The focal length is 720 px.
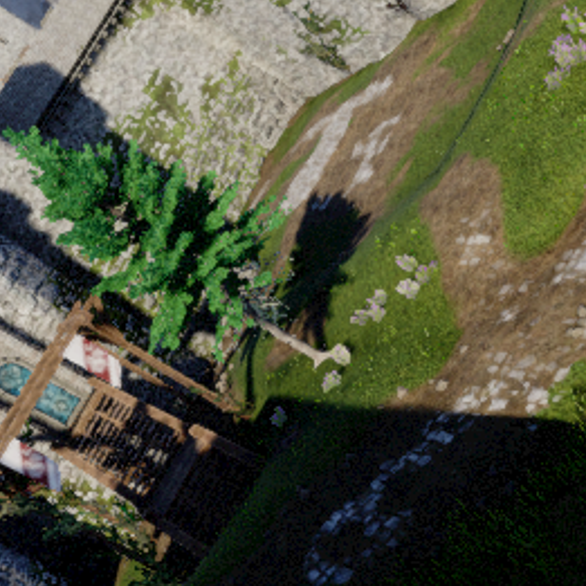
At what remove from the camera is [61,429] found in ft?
101

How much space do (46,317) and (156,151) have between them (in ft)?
58.2

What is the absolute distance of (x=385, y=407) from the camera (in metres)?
17.5

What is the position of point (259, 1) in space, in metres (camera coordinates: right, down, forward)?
(-2.16, -16.21, 42.84)

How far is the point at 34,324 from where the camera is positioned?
30715mm

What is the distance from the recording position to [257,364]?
2631cm

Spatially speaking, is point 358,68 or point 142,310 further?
point 358,68

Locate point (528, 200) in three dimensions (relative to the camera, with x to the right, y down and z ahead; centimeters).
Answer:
(563, -212, 1853)

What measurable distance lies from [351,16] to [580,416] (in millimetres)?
31997

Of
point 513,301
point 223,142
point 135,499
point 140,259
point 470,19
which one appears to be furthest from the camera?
point 223,142

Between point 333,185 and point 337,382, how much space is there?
16.2 m

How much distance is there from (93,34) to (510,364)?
37.3m

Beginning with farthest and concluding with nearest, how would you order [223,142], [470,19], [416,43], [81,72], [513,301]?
[223,142] → [81,72] → [416,43] → [470,19] → [513,301]

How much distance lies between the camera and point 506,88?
2230cm

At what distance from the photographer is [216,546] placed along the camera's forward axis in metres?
17.4

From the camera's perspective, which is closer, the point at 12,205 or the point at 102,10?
the point at 12,205

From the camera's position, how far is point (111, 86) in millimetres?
44825

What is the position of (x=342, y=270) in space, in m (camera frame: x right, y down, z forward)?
(1.60, -0.66, 25.53)

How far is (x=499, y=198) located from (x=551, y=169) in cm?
140

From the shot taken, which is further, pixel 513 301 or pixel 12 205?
pixel 12 205

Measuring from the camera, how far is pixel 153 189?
20458mm

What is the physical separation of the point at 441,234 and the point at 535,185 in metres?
2.93

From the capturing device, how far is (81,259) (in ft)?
115
